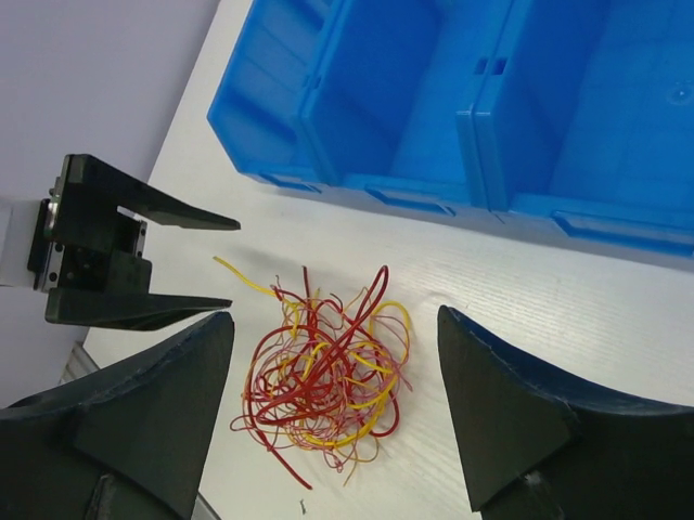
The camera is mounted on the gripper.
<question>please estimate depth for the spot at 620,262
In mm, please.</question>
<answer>272</answer>
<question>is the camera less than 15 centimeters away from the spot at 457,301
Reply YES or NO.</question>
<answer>NO.</answer>
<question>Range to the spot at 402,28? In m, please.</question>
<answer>0.374</answer>
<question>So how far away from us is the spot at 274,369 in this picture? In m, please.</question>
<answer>0.410</answer>
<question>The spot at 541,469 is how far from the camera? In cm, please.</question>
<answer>6.9</answer>
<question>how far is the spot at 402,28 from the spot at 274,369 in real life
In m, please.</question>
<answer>0.333</answer>
